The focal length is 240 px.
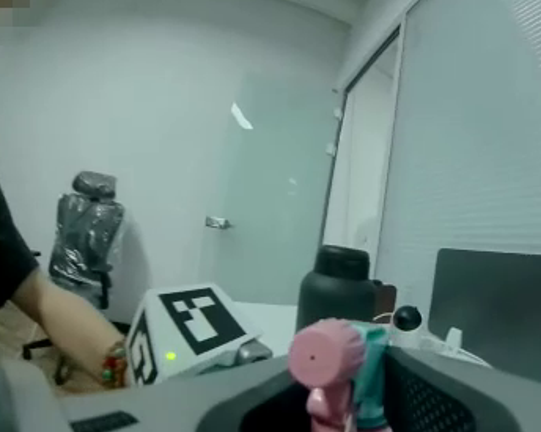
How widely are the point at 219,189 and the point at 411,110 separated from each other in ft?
4.701

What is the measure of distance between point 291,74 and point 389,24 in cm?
93.5

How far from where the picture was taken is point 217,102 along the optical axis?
190.3cm

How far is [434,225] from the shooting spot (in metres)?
0.599

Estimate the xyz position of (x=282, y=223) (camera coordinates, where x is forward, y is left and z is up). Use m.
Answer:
(1.862, -0.087, -0.059)

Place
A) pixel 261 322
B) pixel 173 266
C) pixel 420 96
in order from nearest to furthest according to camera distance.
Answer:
pixel 261 322, pixel 420 96, pixel 173 266

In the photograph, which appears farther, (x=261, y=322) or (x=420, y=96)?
(x=420, y=96)

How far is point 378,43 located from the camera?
1.284 meters

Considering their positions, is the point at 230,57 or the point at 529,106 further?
the point at 230,57

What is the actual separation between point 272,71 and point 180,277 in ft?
5.901

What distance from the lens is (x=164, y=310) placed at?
16.0cm

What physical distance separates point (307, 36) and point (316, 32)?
124mm

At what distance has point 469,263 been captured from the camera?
1.308 feet

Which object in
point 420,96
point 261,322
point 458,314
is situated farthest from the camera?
point 420,96

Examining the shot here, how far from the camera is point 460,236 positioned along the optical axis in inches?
19.36

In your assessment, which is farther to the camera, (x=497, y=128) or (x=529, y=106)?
(x=497, y=128)

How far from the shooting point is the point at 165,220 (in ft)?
6.111

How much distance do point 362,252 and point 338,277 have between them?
0.192 ft

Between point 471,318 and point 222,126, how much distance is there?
1963 mm

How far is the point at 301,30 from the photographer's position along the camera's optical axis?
1.977 metres

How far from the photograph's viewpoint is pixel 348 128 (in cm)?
179.2

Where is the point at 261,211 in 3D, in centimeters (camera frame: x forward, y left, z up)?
(187.0, 6.7, 3.6)

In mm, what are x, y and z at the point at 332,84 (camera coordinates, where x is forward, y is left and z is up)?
(1940, -479, 1186)
